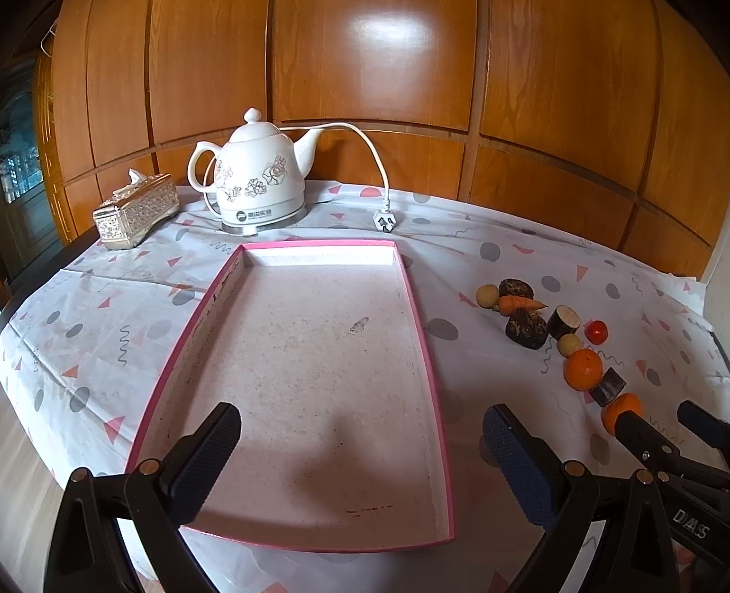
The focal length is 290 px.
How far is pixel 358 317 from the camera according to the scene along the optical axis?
0.26 m

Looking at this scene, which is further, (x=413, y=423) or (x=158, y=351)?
(x=158, y=351)

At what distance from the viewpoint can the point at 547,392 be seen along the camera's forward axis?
20.7cm

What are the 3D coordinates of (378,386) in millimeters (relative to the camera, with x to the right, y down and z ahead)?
(10, 65, 203)

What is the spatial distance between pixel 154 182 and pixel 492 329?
2.046ft

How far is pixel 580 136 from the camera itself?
0.36 meters

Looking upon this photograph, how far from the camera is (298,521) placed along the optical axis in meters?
0.12

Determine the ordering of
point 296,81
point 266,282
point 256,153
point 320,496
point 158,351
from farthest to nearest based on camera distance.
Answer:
point 296,81 > point 256,153 > point 266,282 > point 158,351 > point 320,496

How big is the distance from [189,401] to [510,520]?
0.24 m

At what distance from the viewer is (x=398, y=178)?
50.7cm

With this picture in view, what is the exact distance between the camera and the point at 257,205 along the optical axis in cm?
39.7

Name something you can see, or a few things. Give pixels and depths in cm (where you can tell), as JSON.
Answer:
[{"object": "bench", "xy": [103, 330]}, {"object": "shallow rectangular tray", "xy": [421, 320]}, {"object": "loose plug", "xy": [385, 221], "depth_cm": 42.1}, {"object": "white ceramic kettle", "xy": [257, 178], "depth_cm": 37.4}, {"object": "silvery embossed tissue box", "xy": [136, 216], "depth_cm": 40.4}]

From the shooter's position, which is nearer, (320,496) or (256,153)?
(320,496)

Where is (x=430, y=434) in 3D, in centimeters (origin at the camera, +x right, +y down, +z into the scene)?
(4.1, 8.5, 16.3)

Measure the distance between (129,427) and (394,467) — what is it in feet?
0.66

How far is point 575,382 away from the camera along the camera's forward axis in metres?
0.20

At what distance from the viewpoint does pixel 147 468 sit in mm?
54

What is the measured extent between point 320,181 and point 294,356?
398 millimetres
